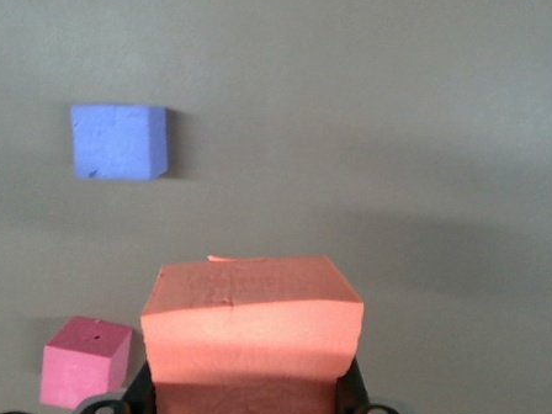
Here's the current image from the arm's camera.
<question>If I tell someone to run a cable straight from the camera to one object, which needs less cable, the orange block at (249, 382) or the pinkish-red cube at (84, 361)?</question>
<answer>The orange block.</answer>
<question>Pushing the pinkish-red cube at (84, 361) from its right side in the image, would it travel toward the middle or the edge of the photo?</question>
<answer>The edge.</answer>
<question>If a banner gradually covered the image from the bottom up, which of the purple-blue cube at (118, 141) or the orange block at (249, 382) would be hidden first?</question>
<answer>The orange block.</answer>
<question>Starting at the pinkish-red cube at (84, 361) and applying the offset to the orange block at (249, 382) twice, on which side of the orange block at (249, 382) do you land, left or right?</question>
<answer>Right.</answer>
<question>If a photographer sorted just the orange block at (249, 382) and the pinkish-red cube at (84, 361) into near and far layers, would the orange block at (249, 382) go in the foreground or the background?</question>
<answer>The foreground.</answer>
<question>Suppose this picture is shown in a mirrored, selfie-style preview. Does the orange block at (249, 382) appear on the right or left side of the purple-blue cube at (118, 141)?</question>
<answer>Left.</answer>
